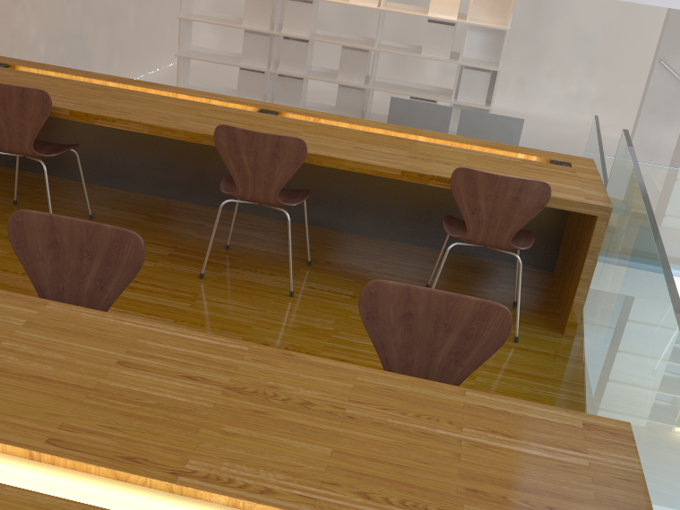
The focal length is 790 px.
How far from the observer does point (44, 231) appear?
7.02 ft

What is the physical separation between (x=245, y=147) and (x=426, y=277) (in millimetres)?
1129

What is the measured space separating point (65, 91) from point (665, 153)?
7.13m

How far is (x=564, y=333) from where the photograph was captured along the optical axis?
342 centimetres

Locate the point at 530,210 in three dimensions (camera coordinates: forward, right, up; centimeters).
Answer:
(312, 75, 17)

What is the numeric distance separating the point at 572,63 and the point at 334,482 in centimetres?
1012

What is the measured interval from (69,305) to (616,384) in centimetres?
159

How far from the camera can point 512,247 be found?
10.5 ft

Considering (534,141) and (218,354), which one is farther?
(534,141)

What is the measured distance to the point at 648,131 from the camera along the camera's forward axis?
8857 millimetres

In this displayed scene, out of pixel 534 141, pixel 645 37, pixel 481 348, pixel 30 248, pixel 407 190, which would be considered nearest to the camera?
pixel 481 348

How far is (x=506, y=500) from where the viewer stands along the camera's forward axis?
4.66 feet

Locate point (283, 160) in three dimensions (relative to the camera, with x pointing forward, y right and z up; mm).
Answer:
(3222, -228, 380)

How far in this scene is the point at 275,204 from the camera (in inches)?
132

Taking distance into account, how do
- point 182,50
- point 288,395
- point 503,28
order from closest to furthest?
point 288,395 → point 503,28 → point 182,50

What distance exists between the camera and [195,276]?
3.49 m

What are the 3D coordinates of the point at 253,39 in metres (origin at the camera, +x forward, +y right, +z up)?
(7.15, -0.77, 1.91)

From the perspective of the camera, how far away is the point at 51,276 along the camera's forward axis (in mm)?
2169

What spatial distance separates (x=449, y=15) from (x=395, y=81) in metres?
0.81

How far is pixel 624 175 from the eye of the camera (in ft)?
11.0

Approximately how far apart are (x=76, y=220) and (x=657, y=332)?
1541 millimetres

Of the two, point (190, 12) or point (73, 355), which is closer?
point (73, 355)
